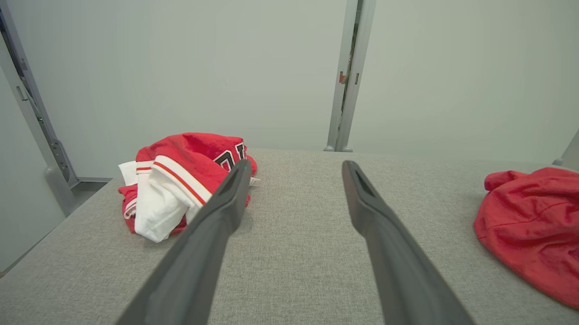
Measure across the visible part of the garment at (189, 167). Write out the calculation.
True size ≈ 15.4 cm
Edge pixels: (125, 217), (230, 136)
Size in the image = √((230 - 125)² + (217 - 136)²) = 133 px
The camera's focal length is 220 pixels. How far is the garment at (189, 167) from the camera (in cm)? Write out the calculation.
Depth = focal length × true size / size in the image = 220 × 15.4 / 133 = 25.5 cm
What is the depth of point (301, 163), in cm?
41.8
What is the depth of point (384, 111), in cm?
74.4
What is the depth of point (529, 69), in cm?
68.4
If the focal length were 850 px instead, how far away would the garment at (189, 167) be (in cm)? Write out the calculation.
Depth = focal length × true size / size in the image = 850 × 15.4 / 133 = 98.4 cm
